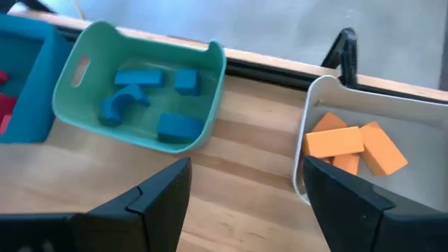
**Question:** Which way should the gripper drift, right or left, to steer clear of the teal bin at (108, 52)?
**Answer:** Right.

**Question:** Imagine a barrier running down the right edge of the frame. Which would be nearer to it sideways, the blue cube at (187, 81) or the orange block at (385, 159)?
**Answer:** The orange block.

**Question:** If the camera image is displayed rotated a half-turn, which side, right or left, would the blue cube at (187, 81) be on relative to the orange block at (385, 159)?
**Answer:** Right.

